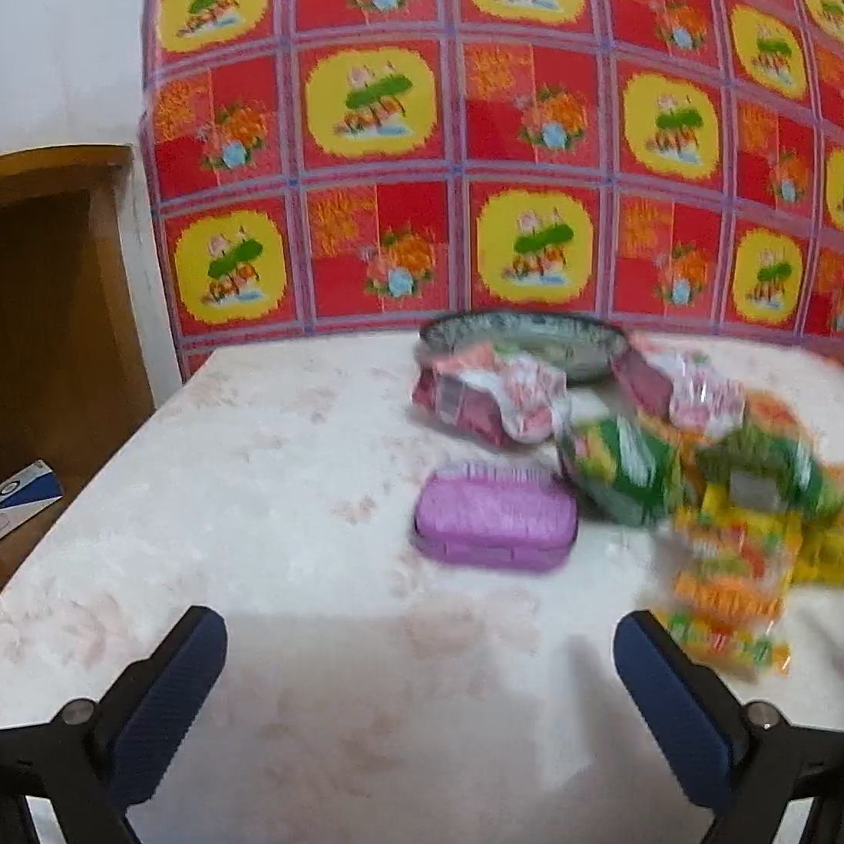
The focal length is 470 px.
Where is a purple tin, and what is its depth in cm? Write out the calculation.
Pixel: (498, 515)
Opposite edges: (416, 507), (577, 523)
Apparent size = √((577 − 416)² + (523 − 507)²) = 162 px
True size ≈ 5.7 cm
Distance = focal length × true size ÷ apparent size = 470 × 5.7 ÷ 162 = 16.5 cm
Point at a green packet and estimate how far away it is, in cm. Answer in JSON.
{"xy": [618, 463], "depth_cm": 15.6}
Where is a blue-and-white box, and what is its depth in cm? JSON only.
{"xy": [34, 488], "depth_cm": 40.4}
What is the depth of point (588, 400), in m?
0.279
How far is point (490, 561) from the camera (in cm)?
15.6
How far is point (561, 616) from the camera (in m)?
0.139
